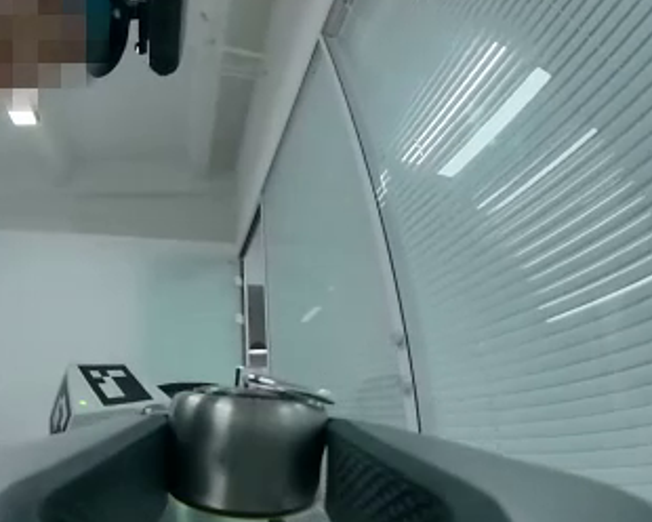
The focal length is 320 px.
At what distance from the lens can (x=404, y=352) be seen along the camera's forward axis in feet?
2.221

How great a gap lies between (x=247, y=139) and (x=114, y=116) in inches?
48.73

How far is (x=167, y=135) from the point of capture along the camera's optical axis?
8.694 ft

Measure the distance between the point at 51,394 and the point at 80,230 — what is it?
4.827 feet

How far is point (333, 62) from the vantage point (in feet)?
3.510

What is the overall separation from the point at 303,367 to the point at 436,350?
2.289ft

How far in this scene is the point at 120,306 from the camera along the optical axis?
87.45 inches

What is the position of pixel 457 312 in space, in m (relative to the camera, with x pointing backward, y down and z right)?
(-0.582, 0.092, 0.242)

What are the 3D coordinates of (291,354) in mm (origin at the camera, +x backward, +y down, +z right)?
(-1342, 405, -141)

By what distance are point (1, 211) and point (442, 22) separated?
3578 millimetres

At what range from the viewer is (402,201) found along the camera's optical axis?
744 millimetres

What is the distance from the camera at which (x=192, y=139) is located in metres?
2.694

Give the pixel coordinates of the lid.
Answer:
[249, 447]

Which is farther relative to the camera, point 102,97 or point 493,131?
point 102,97

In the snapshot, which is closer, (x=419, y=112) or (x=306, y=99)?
(x=419, y=112)

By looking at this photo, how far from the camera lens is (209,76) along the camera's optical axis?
215.0cm

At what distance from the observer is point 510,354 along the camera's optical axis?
1.553 ft

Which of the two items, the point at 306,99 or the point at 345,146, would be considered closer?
the point at 345,146
